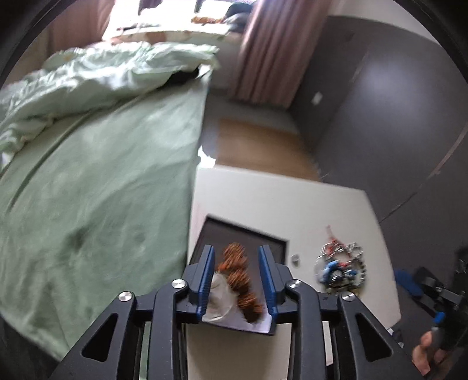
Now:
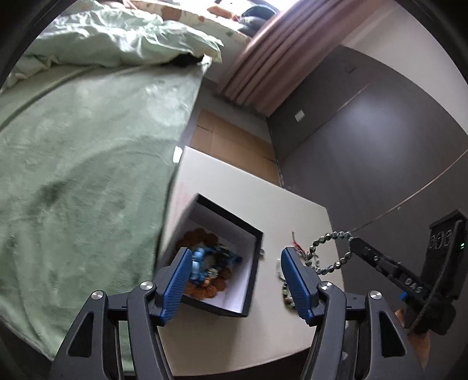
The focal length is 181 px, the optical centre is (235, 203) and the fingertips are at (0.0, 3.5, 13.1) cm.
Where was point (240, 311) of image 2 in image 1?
[268, 330]
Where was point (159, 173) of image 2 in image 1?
[174, 198]
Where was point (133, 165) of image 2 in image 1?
[148, 196]
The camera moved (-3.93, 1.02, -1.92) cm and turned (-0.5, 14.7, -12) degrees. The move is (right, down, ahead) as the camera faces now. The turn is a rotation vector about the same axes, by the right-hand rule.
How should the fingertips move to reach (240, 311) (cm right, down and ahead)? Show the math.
Match in image 1: (268, 330)
Lens distortion: large, but it has little effect on this depth
With the camera's turn undone = (268, 330) rotated by (0.5, -14.7, 12) degrees = (195, 328)
Parallax in x = 195 − 240 = -45 px
Pixels from centre = 195 − 235 = -40 px
Depth = (focal length × move right − pixels from centre × move ahead) ÷ parallax = (181 × (-3.93) − (-40) × (-1.92)) ÷ (-45) = (-711.33 − 76.8) ÷ (-45) = -788.13 ÷ (-45) = 17.5 cm
Right of the camera ≈ 0.6 cm
Down from the camera ≈ 12.0 cm
From the fingertips = (right, down, depth) − fingertips = (0.6, 12.0, 17.5) − (0.0, 3.5, 13.1) = (0.6, 8.5, 4.4) cm
Between the fingers? no
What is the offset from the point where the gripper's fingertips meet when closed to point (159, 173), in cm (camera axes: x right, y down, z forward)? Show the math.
Match in image 1: (174, 198)
Lens distortion: too large to triangulate
Depth ≈ 25.9 cm
Right of the camera ≈ -11.8 cm
Down from the camera ≈ -4.7 cm
From the fingertips = (right, down, depth) − fingertips = (-11.8, -4.7, 25.9) − (0.0, 3.5, 13.1) = (-11.8, -8.2, 12.8) cm
Between the fingers? no
